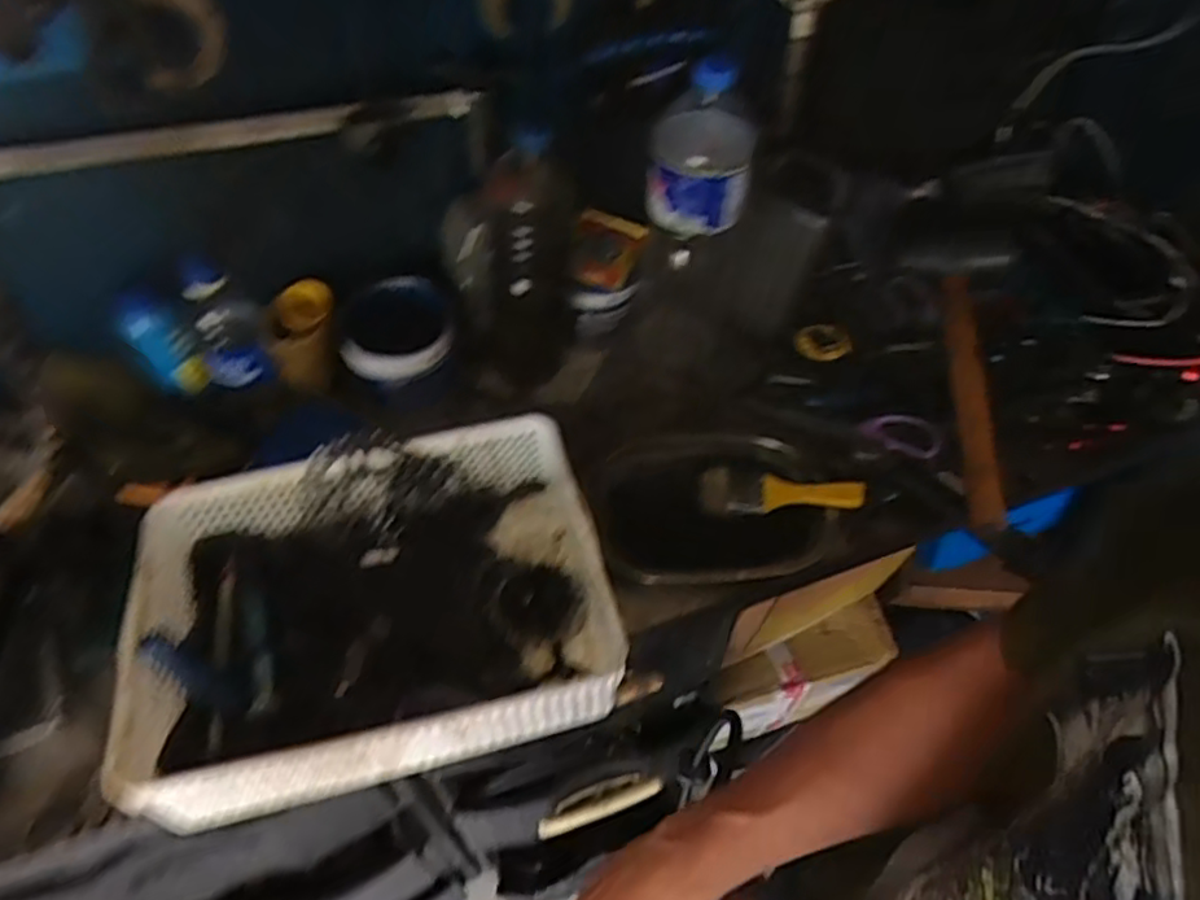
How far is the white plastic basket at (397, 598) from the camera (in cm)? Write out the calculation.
Edges: (100, 769), (624, 627)
True span parallel to the image plane ~ 41.4 cm
Span in pixels = sqrt((624 - 100)**2 + (769 - 627)**2) = 543 px
Focal length ~ 770 px
Distance = focal length * true span / span in pixels = 770 * 41.4 / 543 = 58.7 cm
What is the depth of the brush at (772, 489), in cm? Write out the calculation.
Edges: (698, 490), (867, 490)
True span parallel to the image plane ~ 15.2 cm
Span in pixels = 867 - 698 = 169 px
Distance = focal length * true span / span in pixels = 770 * 15.2 / 169 = 69.3 cm
